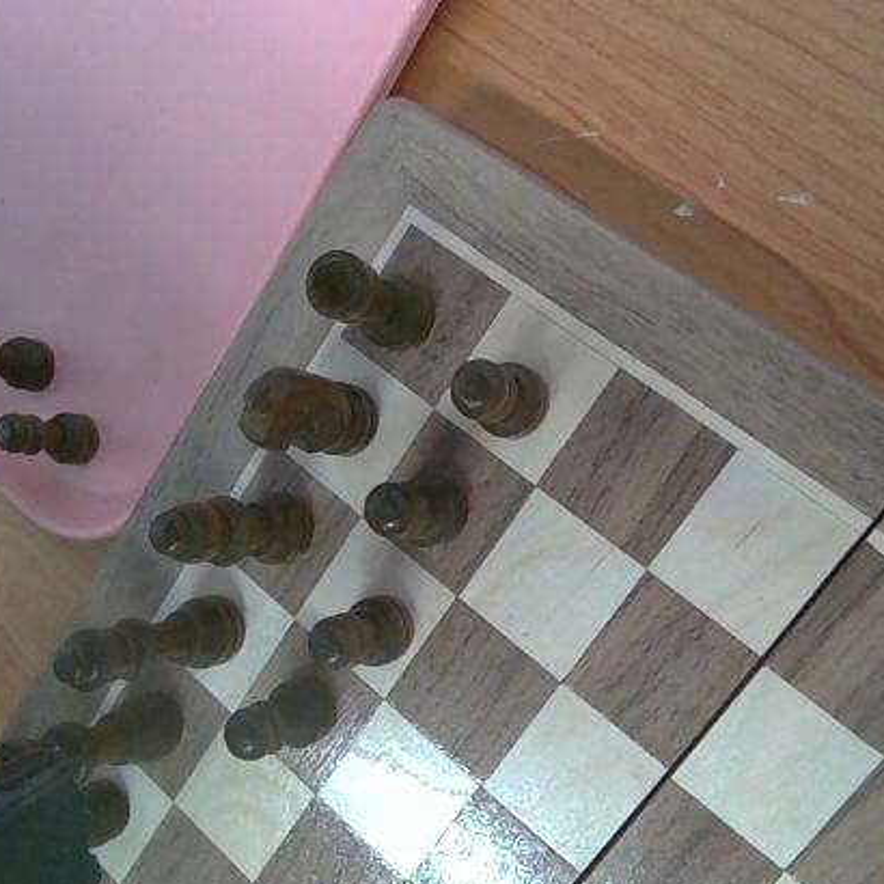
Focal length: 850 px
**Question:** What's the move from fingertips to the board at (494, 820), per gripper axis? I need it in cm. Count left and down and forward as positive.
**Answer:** (+0.1, +7.0, +6.8)

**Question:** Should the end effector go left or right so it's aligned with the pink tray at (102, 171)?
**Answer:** left

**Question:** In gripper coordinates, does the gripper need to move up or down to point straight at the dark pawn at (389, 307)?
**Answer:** up

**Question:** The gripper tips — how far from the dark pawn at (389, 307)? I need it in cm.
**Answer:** 11.4

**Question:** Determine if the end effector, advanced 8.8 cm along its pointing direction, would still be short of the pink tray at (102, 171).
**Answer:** yes

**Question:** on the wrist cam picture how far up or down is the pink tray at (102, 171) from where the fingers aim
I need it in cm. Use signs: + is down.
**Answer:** -5.6

